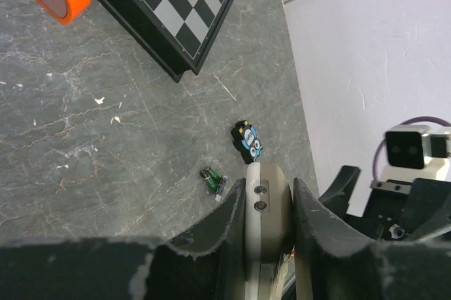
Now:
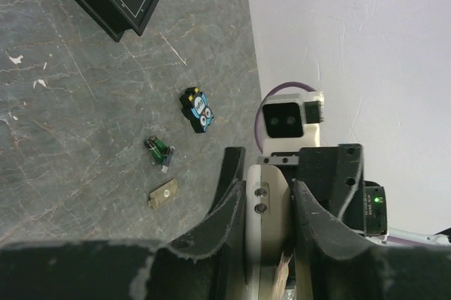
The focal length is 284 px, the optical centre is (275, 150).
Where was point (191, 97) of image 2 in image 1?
[241, 129]
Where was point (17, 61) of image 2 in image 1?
[100, 102]
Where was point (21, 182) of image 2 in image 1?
[98, 207]
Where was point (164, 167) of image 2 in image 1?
[217, 196]
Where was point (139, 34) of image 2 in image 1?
[196, 74]
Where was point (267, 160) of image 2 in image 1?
moved
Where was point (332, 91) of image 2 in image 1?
[379, 119]
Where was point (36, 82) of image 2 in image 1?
[113, 119]
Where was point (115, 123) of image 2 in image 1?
[174, 154]
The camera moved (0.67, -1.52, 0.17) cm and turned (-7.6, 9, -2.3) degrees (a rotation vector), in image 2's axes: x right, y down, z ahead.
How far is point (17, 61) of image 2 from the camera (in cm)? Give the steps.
Match in image 1: (100, 102)
Lens distortion: small
With the camera's turn undone = (100, 102) rotated by (7.6, -9, 2.3) degrees = (26, 44)
Disparity in y = 44 - 61 = -17 px
Pixels from centre = 44 - 150 = -106 px
Depth = (focal length * move down - pixels from centre * move ahead) / disparity = (284 * (-1.52) - (-106) * 0.17) / (-17) = (-431.68 - (-18.02)) / (-17) = -413.66 / (-17) = 24.3 cm
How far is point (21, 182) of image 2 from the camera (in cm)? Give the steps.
Match in image 1: (98, 207)
Lens distortion: small
With the camera's turn undone = (98, 207) rotated by (7.6, -9, 2.3) degrees = (31, 164)
Disparity in y = 164 - 182 = -18 px
Pixels from centre = 164 - 150 = 14 px
Depth = (focal length * move down - pixels from centre * move ahead) / disparity = (284 * (-1.52) - 14 * 0.17) / (-18) = (-431.68 - 2.38) / (-18) = -434.06 / (-18) = 24.1 cm
